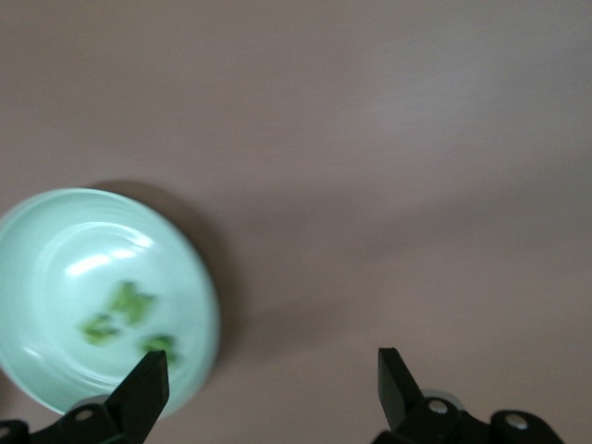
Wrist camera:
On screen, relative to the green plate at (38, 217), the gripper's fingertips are lower.
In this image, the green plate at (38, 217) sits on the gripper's left.
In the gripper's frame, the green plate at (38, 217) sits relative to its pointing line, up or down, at 5.0 centimeters up.
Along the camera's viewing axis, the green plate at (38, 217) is 28.5 centimeters out.
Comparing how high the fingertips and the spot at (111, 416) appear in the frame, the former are higher.
